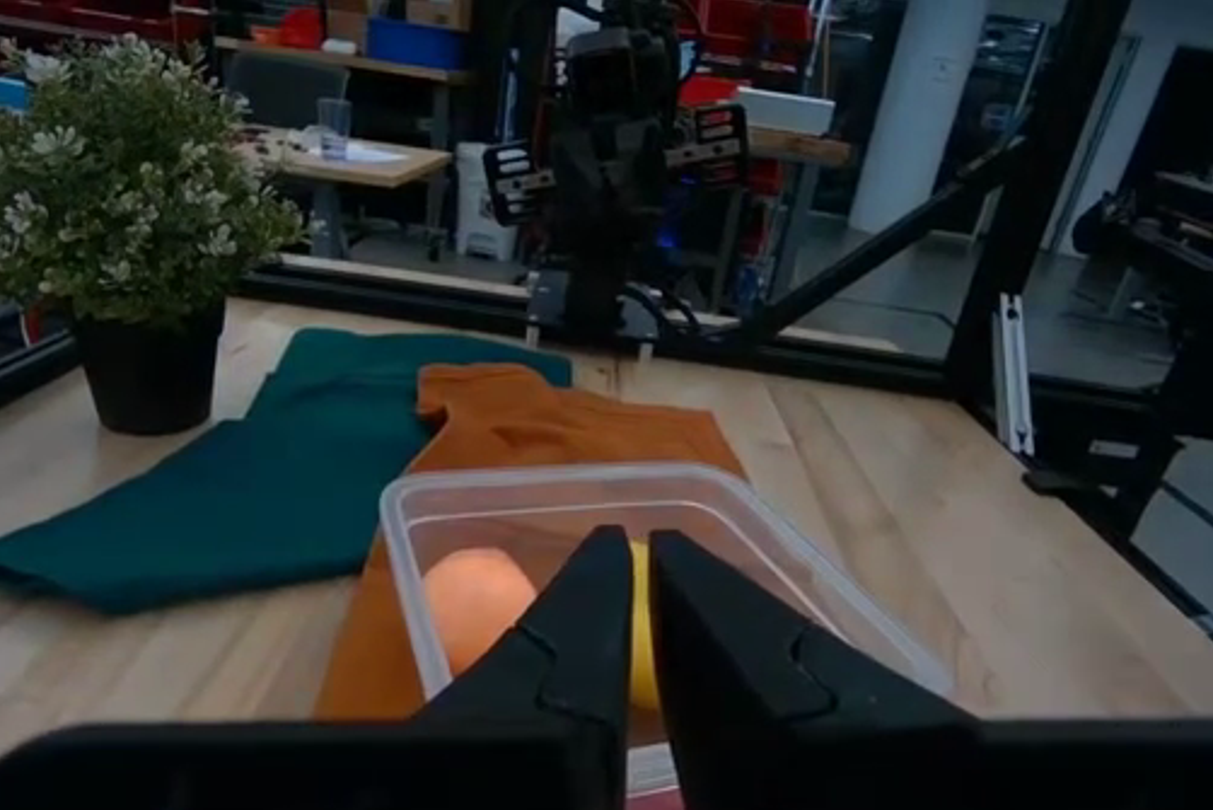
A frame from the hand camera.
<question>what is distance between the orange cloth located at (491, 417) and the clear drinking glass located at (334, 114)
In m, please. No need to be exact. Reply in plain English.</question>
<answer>That's roughly 2.36 m.</answer>
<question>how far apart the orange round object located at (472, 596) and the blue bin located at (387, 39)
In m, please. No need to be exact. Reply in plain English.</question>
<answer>Around 4.78 m.</answer>
